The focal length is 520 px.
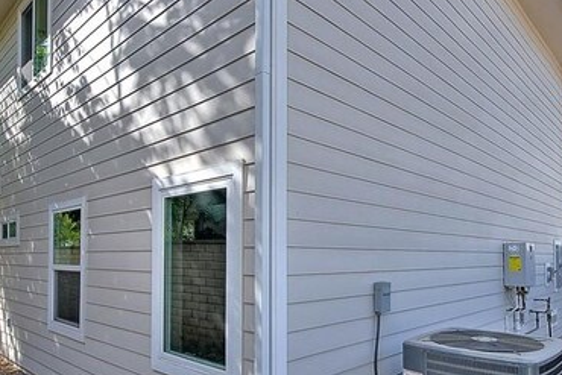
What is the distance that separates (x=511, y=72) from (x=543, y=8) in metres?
1.21

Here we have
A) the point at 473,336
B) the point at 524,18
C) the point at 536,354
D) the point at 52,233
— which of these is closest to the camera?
the point at 536,354

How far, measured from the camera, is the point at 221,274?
3.20 meters

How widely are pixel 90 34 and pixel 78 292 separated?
252cm

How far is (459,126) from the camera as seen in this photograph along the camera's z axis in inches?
201

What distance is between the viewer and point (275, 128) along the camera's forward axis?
289 cm

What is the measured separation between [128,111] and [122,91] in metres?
0.23

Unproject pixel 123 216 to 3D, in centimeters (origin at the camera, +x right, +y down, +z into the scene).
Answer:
(-129, 24, 424)

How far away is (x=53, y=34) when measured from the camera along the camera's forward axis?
5.89m

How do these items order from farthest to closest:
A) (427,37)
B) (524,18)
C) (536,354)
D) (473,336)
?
1. (524,18)
2. (427,37)
3. (473,336)
4. (536,354)

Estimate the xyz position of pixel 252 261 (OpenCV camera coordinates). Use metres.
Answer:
(-0.16, 0.42, 2.91)

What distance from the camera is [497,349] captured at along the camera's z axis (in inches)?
118

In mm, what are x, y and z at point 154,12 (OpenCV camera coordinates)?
(-984, -1353, 4032)

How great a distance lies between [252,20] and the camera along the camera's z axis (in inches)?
119

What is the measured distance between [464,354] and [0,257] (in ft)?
21.9

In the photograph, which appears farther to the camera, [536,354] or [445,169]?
[445,169]

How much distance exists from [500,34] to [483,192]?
6.93ft

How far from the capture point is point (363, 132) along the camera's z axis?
364 centimetres

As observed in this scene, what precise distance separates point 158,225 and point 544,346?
104 inches

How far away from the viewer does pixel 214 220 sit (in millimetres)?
3283

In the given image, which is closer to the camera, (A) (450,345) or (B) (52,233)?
(A) (450,345)

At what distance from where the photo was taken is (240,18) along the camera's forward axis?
3.12 metres

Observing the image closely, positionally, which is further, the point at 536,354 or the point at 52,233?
the point at 52,233
